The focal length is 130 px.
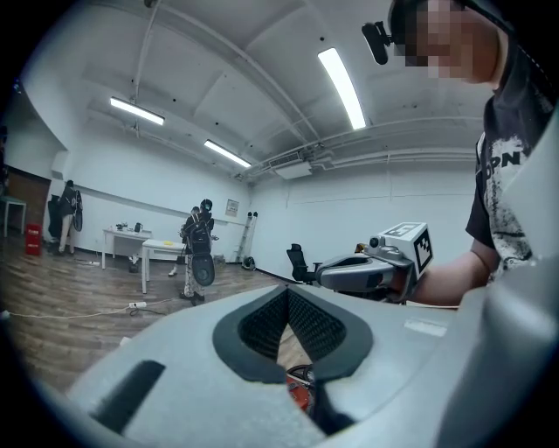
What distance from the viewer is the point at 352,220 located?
2678 millimetres

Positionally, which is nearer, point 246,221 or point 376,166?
point 376,166

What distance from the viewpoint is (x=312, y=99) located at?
190.5cm

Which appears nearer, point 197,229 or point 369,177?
point 197,229

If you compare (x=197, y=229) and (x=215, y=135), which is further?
(x=215, y=135)

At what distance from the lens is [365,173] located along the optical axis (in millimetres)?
2655

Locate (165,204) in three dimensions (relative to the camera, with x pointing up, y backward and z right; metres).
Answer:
(0.406, -2.830, -3.172)

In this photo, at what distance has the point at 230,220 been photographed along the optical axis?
176.22 inches

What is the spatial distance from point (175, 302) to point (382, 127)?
465.0cm

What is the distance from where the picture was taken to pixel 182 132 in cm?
243.7

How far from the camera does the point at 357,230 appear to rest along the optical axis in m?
2.57

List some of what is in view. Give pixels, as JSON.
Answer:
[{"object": "orange vacuum", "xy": [299, 396]}]

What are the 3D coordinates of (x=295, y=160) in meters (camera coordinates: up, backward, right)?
(1.372, -2.916, 0.273)

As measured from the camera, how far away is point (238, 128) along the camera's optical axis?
266.9 cm

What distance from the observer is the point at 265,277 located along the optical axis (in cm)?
350.4

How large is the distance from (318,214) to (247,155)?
8.672 ft

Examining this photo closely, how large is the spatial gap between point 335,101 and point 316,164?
1.39 metres

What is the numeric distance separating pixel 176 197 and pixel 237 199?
205.3 cm
